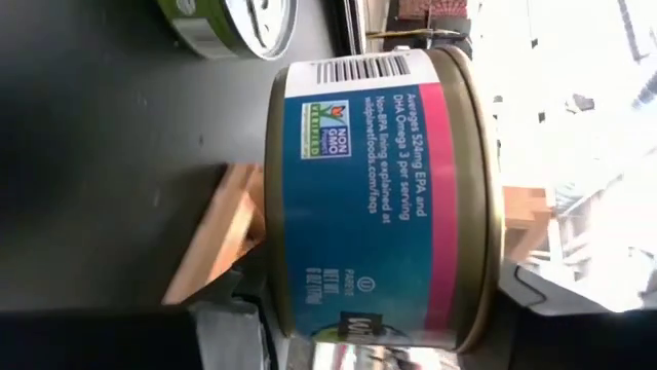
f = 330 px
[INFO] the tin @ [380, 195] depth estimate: 67 millimetres
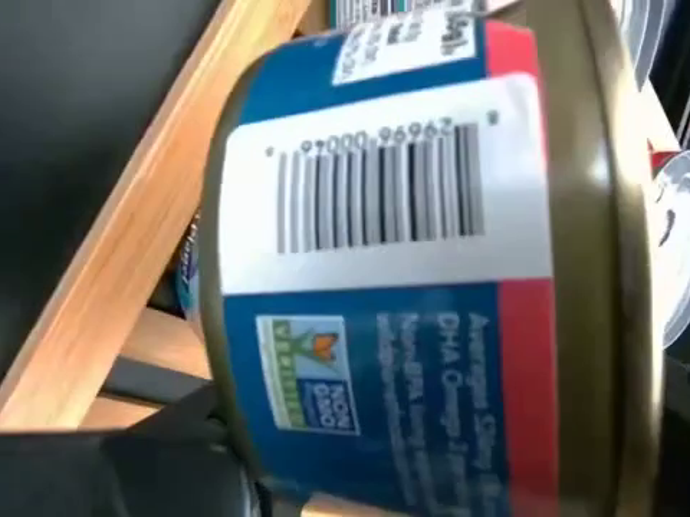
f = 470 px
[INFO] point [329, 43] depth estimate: 73 millimetres
